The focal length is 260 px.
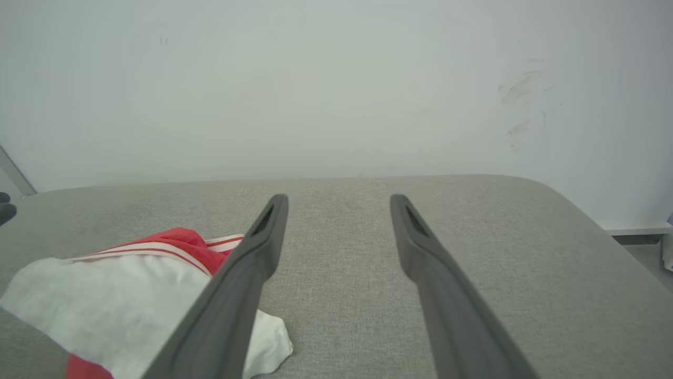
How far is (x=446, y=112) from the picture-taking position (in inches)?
22.00

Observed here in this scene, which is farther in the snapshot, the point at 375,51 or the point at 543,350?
the point at 375,51

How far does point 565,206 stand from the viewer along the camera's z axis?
375 mm

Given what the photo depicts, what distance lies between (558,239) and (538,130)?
14.60 inches

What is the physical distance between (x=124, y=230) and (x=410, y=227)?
43.8 cm

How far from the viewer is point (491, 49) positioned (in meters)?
0.496

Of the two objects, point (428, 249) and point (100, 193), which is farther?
point (100, 193)

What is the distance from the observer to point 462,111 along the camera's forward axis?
1.826 feet

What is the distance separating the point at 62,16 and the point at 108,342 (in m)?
0.726

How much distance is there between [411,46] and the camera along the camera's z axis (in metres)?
0.502

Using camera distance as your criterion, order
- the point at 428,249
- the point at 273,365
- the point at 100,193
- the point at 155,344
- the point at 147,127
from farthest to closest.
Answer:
the point at 147,127 > the point at 100,193 > the point at 273,365 > the point at 155,344 > the point at 428,249

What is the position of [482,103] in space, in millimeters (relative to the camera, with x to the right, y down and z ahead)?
(317, -178, 546)

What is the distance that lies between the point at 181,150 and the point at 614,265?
820mm

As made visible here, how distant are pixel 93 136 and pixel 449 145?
0.900 metres

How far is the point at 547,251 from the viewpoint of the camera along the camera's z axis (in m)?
0.291

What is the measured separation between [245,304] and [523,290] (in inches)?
11.36

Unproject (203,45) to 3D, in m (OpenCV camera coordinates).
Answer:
(-0.273, -0.292, 0.522)

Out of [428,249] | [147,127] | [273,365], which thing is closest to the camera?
[428,249]

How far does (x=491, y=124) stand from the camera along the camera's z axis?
56.6 cm

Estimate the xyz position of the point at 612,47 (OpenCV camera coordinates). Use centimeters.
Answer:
(55.6, -27.7, 47.4)

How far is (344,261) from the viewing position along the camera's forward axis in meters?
0.289

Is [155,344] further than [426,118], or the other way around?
[426,118]

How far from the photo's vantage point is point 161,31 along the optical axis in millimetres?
513
